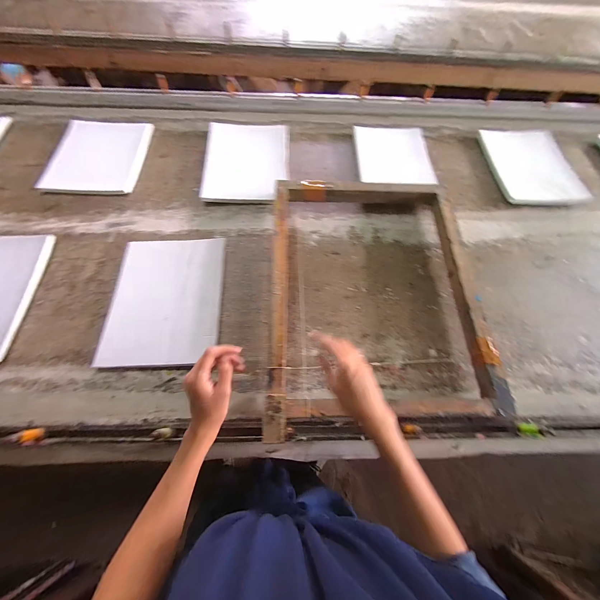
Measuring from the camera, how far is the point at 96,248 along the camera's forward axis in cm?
58.3

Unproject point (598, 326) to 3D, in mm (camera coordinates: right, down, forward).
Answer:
(622, 55, 560)

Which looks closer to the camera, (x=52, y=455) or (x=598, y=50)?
(x=52, y=455)

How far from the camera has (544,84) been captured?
3.389ft

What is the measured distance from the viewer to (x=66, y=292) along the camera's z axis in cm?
53.7

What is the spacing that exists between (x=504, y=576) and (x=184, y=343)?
1.144 metres

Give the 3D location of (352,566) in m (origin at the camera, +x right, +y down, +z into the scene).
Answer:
(0.040, 0.204, 0.206)

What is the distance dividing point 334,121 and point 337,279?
0.536m

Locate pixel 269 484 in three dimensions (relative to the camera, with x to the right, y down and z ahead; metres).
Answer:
(-0.049, 0.298, 0.435)

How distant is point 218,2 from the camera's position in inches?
47.33

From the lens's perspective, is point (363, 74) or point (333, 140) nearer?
point (333, 140)

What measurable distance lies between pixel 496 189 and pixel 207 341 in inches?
30.48

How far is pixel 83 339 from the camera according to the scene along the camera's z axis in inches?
19.76

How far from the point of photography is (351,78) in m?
1.069

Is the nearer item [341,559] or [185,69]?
[341,559]

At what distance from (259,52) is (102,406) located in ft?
4.159

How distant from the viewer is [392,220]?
0.652 meters

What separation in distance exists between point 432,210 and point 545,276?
0.290m

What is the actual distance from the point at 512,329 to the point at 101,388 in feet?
2.594

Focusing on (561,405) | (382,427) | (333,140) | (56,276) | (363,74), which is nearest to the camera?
(382,427)

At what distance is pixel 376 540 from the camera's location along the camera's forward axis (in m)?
0.249

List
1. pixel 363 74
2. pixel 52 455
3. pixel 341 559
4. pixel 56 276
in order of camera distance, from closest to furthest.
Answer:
pixel 341 559, pixel 52 455, pixel 56 276, pixel 363 74

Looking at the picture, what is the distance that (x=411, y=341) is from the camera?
0.527 meters
